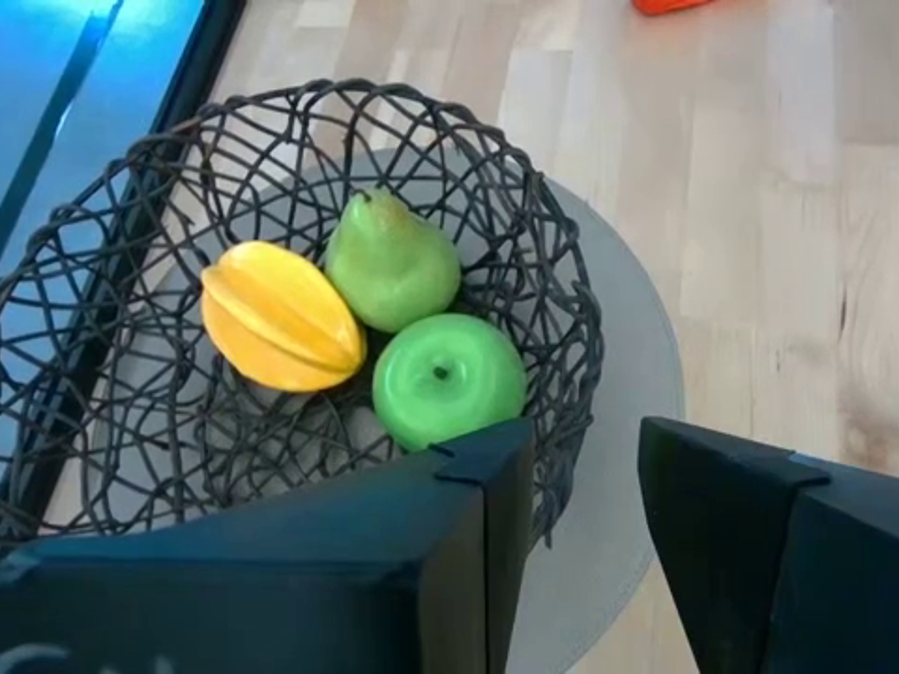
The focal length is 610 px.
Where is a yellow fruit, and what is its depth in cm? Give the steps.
Position in the image: (281, 319)
Opposite edges: (225, 253), (330, 388)
Size in pixels = √((330 − 225)² + (388 − 253)²) = 171 px
True size ≈ 9.6 cm
Depth = focal length × true size / size in pixels = 610 × 9.6 / 171 = 34.2 cm
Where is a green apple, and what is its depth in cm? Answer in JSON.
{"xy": [448, 377], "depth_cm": 31.3}
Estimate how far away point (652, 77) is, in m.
0.457
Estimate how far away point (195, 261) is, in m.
0.415
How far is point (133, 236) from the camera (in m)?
0.436
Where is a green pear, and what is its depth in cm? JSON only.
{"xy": [392, 259], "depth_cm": 33.2}
